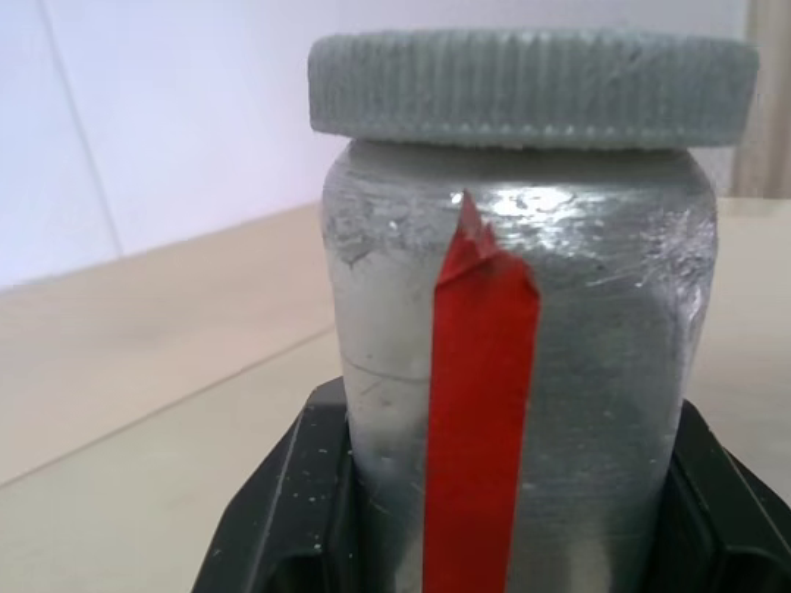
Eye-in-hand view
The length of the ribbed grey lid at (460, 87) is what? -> Around 0.045 meters long.
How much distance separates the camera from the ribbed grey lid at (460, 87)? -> Looks like 0.053 meters.
